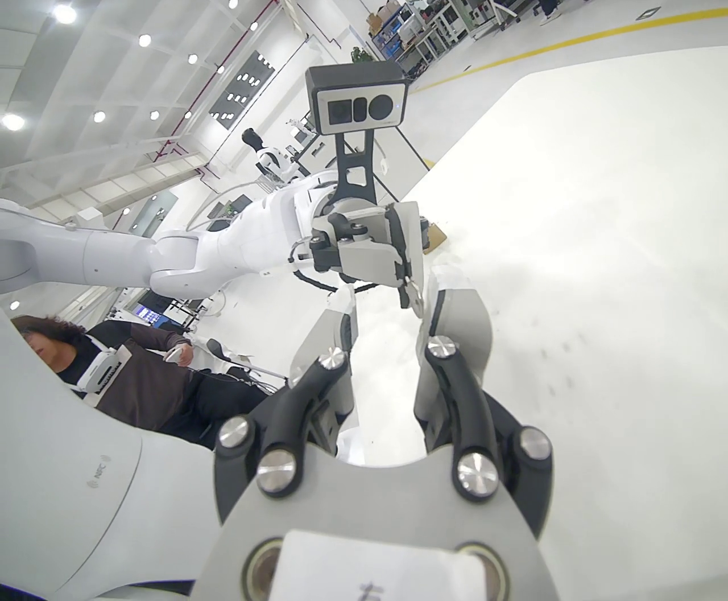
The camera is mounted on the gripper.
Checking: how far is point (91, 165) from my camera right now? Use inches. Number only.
164.1
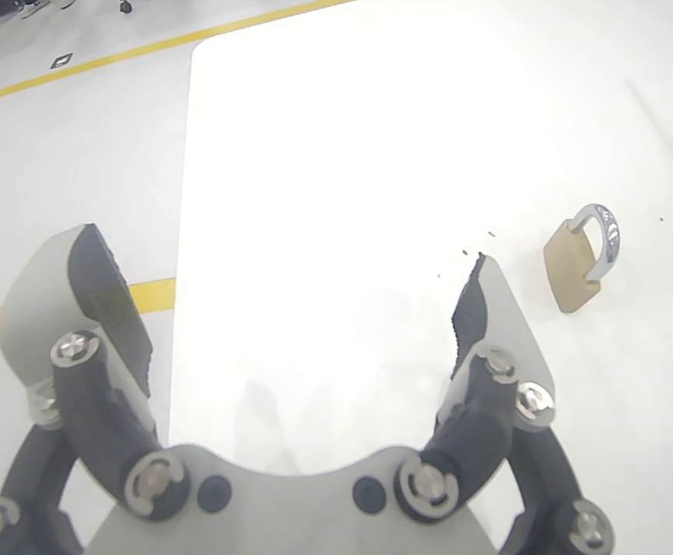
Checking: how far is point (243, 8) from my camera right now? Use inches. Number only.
72.8
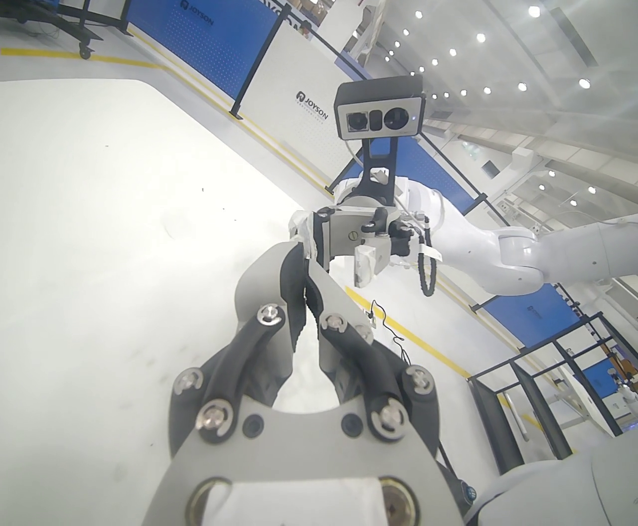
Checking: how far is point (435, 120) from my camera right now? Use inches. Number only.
236.8
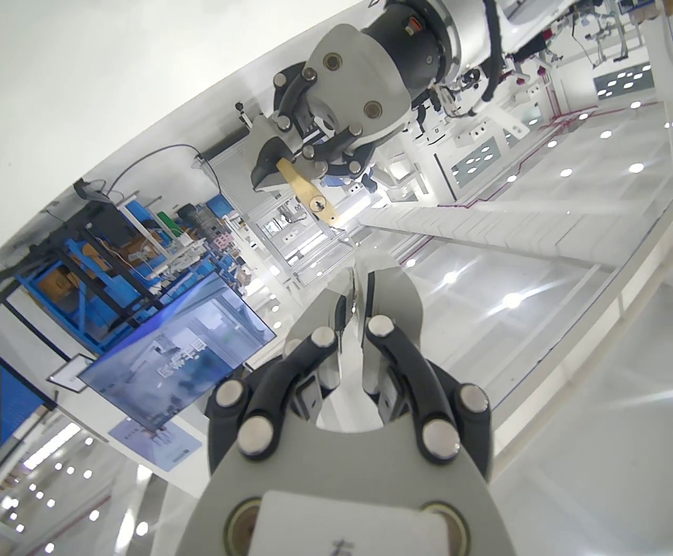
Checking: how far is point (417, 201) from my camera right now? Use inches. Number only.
254.0
